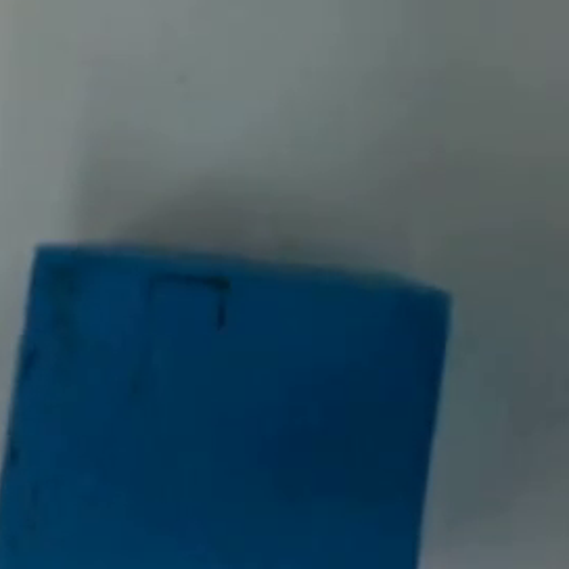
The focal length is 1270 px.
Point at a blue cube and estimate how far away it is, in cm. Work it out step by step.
Pixel: (210, 473)
Opposite edges: (7, 449), (423, 505)
Span in pixels = sqrt((423 - 7)**2 + (505 - 449)**2) = 420 px
Physical span ~ 4.6 cm
Depth = focal length * physical span / span in pixels = 1270 * 4.6 / 420 = 13.9 cm
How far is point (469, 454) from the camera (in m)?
0.19
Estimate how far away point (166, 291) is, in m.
0.14
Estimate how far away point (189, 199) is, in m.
0.19
